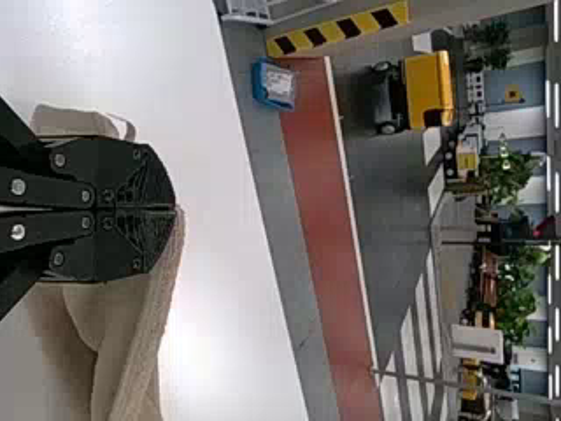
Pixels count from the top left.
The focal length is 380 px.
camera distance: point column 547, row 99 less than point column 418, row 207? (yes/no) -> No.
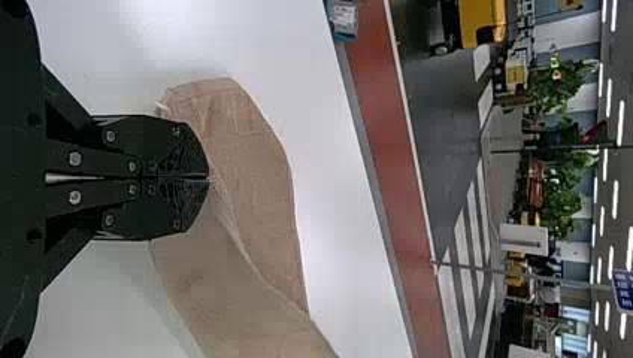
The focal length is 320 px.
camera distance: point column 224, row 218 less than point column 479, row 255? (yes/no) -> Yes.
